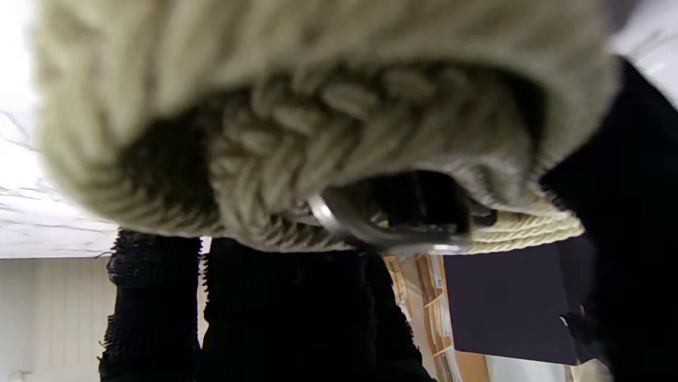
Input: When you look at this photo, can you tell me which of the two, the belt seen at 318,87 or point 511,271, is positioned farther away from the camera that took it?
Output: It's point 511,271.
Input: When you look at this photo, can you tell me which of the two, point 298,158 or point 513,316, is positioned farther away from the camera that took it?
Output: It's point 513,316.
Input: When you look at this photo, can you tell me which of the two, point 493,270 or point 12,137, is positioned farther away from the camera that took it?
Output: It's point 493,270.
